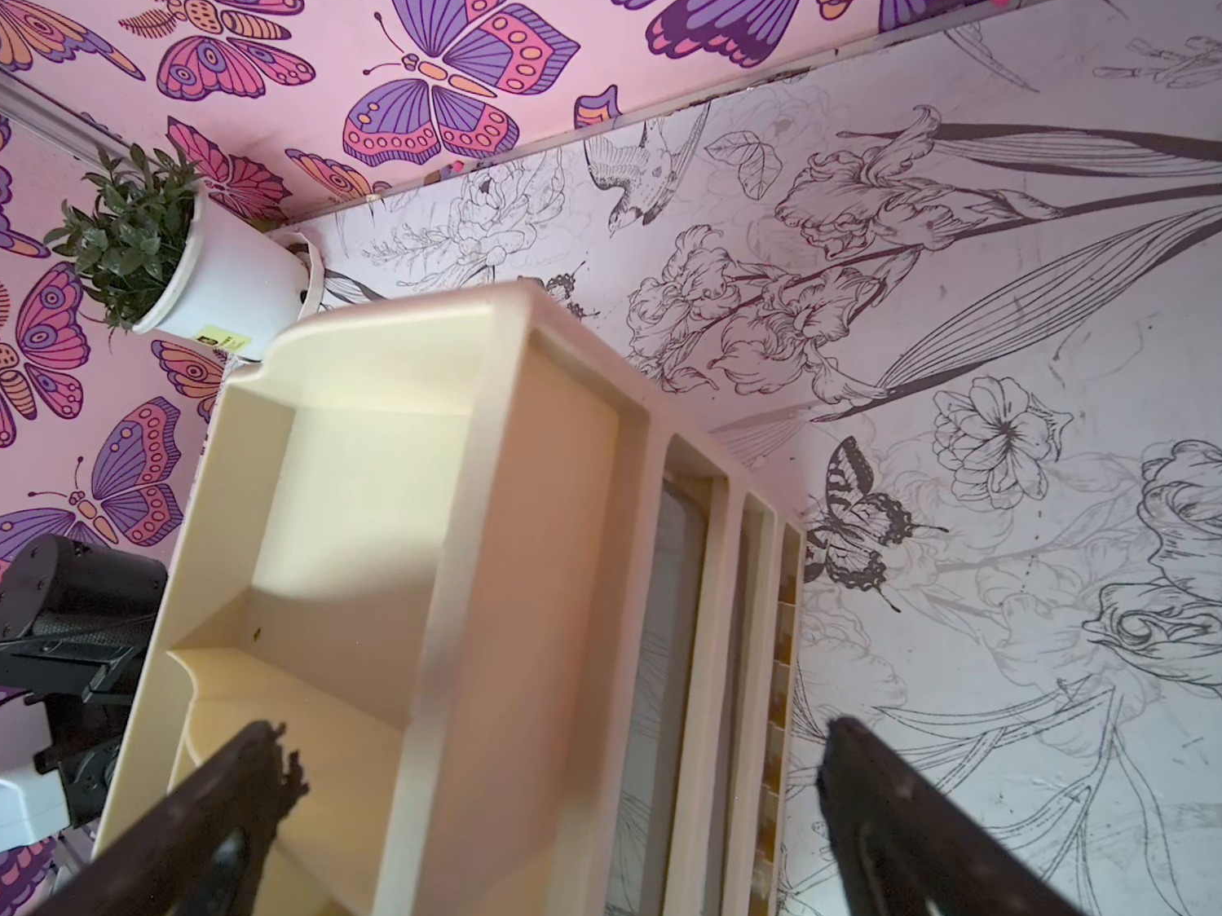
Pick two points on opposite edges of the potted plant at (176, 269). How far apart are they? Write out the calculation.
Real size ≈ 14.7 cm
Edges: (132, 331), (222, 208)
Size in the image = √((222 − 132)² + (331 − 208)²) = 152 px
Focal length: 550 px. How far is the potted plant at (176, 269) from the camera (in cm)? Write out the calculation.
Distance from the camera = focal length × real size ÷ size in the image = 550 × 14.7 ÷ 152 = 53.2 cm
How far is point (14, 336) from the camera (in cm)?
62.5
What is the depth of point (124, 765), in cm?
21.0
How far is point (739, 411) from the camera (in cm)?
35.5
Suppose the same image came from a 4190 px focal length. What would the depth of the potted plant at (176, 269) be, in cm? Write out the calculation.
Distance from the camera = focal length × real size ÷ size in the image = 4190 × 14.7 ÷ 152 = 405.2 cm
